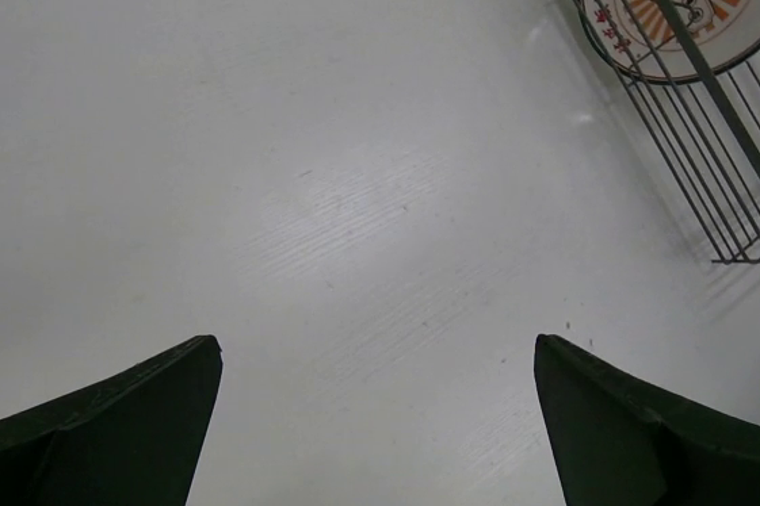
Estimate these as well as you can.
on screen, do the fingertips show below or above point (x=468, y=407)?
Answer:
above
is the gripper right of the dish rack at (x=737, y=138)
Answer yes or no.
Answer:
no
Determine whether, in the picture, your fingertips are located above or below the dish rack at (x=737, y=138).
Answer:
below
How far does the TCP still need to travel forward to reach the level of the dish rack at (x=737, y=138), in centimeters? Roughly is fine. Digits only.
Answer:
27
